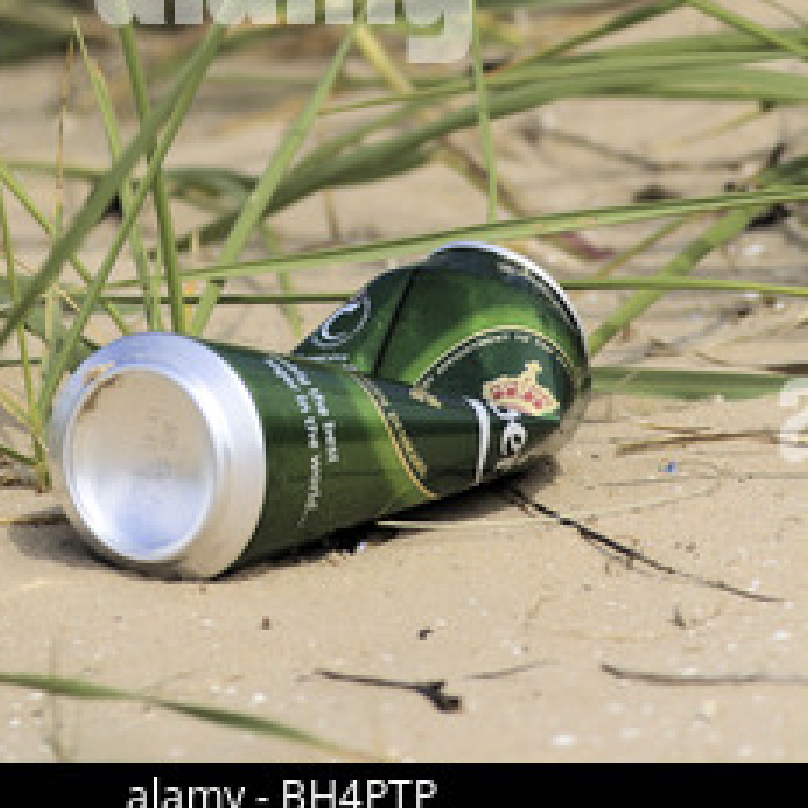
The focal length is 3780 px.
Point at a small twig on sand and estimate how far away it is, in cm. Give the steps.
Pixel: (634, 550)
Endpoints: (505, 491), (778, 603)
Size in pixels = √((778 − 505)² + (603 − 491)²) = 295 px
True size ≈ 7.8 cm
Depth = focal length × true size ÷ size in pixels = 3780 × 7.8 ÷ 295 = 99.9 cm
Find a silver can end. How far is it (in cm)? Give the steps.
Pixel: (159, 456)
Endpoints: (124, 337), (201, 575)
Size in pixels = √((201 − 124)² + (575 − 337)²) = 250 px
True size ≈ 6.4 cm
Depth = focal length × true size ÷ size in pixels = 3780 × 6.4 ÷ 250 = 96.8 cm
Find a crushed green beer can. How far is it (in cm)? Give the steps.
Pixel: (316, 414)
Endpoints: (64, 498), (582, 337)
Size in pixels = √((582 − 64)² + (498 − 337)²) = 542 px
True size ≈ 14.2 cm
Depth = focal length × true size ÷ size in pixels = 3780 × 14.2 ÷ 542 = 99.0 cm
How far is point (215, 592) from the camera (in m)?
0.978
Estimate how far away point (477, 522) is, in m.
1.031
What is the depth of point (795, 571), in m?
0.984
